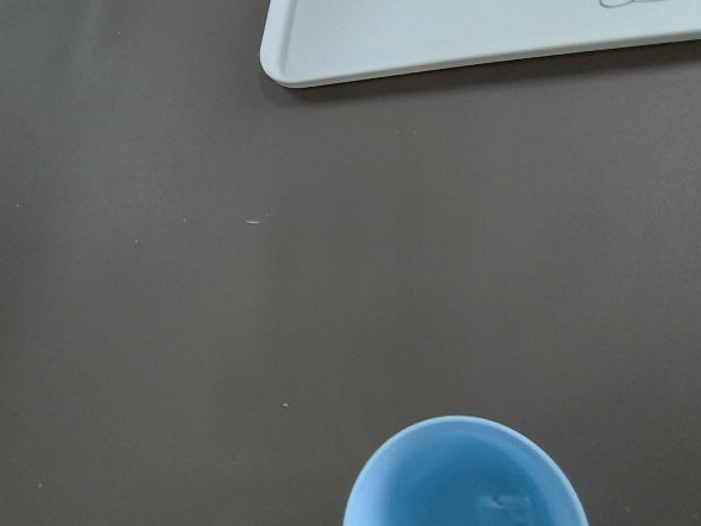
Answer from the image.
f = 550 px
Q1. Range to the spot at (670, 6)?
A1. 30.5cm

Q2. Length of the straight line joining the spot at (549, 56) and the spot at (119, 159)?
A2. 30.0cm

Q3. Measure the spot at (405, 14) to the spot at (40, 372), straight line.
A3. 33.3cm

